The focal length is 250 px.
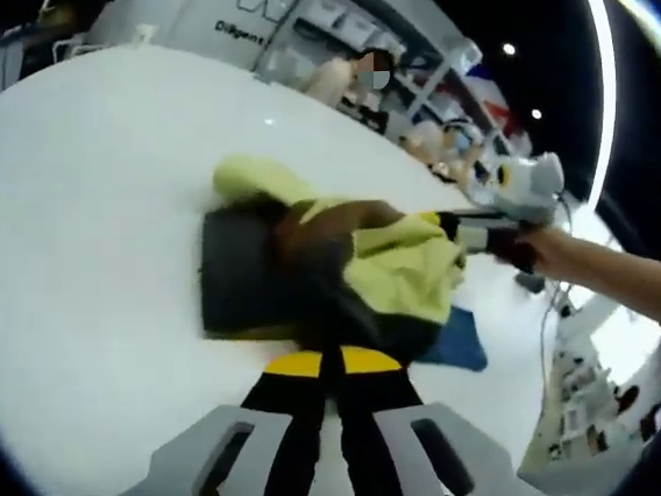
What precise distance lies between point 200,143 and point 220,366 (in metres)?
0.246

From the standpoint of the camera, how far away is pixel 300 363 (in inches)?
3.58

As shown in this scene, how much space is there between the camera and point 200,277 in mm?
123

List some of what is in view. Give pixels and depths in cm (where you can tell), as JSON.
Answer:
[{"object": "flat blue template", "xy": [457, 348], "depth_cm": 19.9}, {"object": "round white table", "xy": [79, 214]}]

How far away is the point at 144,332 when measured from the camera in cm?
9.1

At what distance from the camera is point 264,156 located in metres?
0.292

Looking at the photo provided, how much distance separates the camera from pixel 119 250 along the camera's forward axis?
0.110 metres

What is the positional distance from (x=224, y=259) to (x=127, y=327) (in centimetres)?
6.8

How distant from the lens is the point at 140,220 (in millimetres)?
132

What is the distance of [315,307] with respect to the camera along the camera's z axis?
11.8 centimetres

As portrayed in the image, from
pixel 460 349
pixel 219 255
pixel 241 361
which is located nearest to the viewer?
pixel 241 361

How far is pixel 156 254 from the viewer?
0.405 feet

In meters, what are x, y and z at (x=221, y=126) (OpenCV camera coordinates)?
(-0.158, -0.174, 0.302)

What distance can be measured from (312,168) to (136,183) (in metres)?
0.236

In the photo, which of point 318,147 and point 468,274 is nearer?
point 468,274

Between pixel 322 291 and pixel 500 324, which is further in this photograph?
pixel 500 324

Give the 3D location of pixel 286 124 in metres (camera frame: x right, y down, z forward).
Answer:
(-0.087, -0.247, 0.446)

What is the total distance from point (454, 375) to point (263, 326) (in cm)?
16.5
